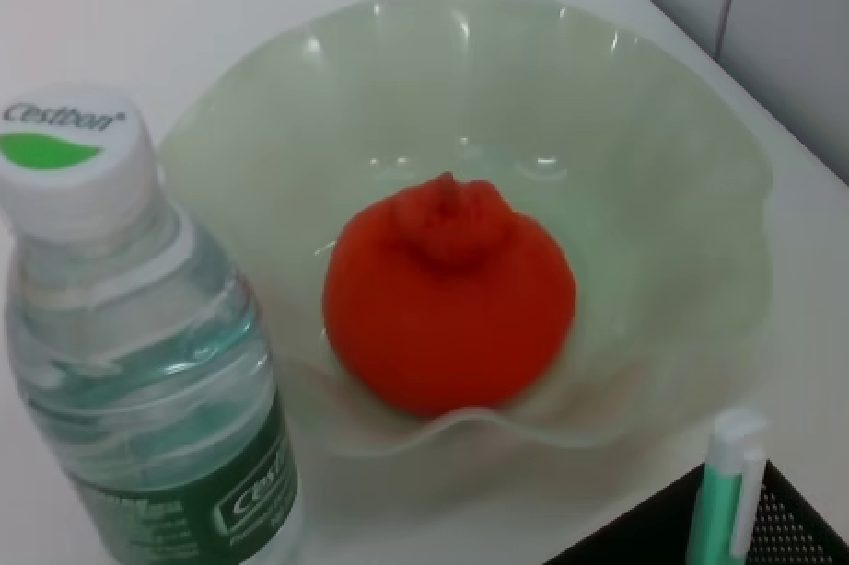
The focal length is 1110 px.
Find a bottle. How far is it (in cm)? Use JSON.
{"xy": [135, 363], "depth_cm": 25.5}
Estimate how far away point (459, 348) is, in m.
0.36
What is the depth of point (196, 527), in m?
0.30
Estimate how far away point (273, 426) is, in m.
0.31
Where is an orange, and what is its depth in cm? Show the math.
Position in the image: (450, 315)
Edges: (351, 223), (538, 377)
Size in the image = √((538 - 351)² + (377 - 223)²) = 242 px
Actual size ≈ 8.3 cm
Depth = focal length × actual size / size in the image = 1110 × 8.3 / 242 = 38.1 cm
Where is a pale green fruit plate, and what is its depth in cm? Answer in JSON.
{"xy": [686, 159], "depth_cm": 43.6}
